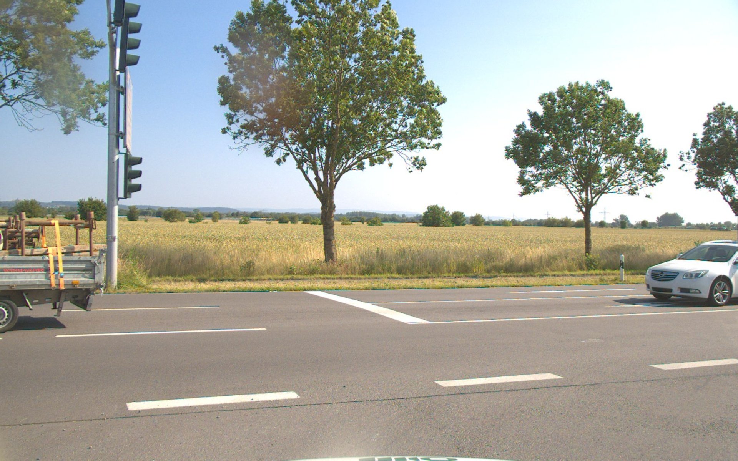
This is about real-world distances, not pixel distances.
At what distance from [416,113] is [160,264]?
12.3 meters

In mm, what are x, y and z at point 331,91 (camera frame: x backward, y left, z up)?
(-24966, 1731, 5193)

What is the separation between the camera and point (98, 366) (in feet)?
22.8

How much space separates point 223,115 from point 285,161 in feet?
15.6

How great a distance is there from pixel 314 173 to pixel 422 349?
767 inches

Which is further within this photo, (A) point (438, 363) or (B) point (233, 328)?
(B) point (233, 328)

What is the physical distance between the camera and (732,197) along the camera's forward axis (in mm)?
39664

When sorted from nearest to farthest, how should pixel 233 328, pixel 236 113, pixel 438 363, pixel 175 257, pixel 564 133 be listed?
pixel 438 363 → pixel 233 328 → pixel 236 113 → pixel 175 257 → pixel 564 133

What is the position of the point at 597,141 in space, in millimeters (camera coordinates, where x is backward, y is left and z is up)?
(-35587, -12758, 4657)

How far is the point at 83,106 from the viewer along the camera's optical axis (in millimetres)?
24371

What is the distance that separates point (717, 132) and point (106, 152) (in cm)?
3673

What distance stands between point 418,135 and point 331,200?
470 cm

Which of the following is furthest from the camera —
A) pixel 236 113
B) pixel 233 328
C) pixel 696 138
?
pixel 696 138

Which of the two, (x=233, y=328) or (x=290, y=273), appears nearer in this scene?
(x=233, y=328)

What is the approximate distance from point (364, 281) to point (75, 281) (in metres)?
14.4

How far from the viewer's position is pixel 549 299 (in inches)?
605

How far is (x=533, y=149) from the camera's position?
3236 centimetres

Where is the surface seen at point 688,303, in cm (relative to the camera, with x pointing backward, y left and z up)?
(-1505, -760, -176)

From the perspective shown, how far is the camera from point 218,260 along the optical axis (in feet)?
93.7

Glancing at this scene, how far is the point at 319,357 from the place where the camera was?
7.66 metres

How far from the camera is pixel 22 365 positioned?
22.6 ft

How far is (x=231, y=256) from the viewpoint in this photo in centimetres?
2939
